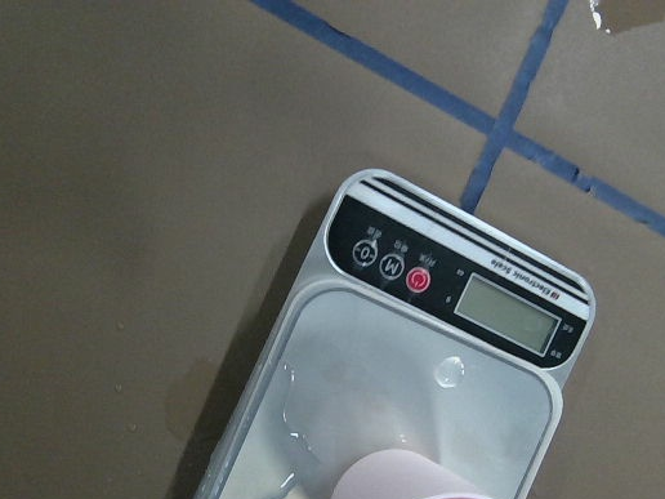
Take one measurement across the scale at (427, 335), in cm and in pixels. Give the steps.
Physical span ≈ 15.2 cm
Opposite edges: (261, 358), (529, 484)
Apparent span = sqrt((529 - 261)^2 + (484 - 358)^2) = 296 px
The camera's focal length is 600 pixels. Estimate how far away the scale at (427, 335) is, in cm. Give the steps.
Depth = focal length * physical span / apparent span = 600 * 15.2 / 296 = 30.8 cm
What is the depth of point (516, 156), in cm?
31.5
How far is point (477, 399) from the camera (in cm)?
30.0
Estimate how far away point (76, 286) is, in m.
0.278
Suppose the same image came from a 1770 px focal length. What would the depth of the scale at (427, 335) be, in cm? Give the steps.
Depth = focal length * physical span / apparent span = 1770 * 15.2 / 296 = 90.9 cm
